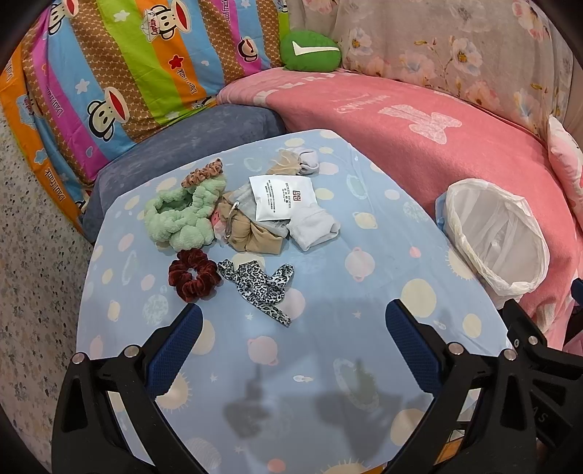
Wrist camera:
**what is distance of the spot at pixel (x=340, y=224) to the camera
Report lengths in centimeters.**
Approx. 34 cm.

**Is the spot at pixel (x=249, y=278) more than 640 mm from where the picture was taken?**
No.

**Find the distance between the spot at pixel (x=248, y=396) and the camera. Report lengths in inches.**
Approx. 8 in.

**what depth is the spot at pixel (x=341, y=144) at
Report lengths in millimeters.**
Approx. 504 mm.

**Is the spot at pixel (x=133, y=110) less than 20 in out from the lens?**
No.

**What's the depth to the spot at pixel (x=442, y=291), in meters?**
Approx. 0.24 m.

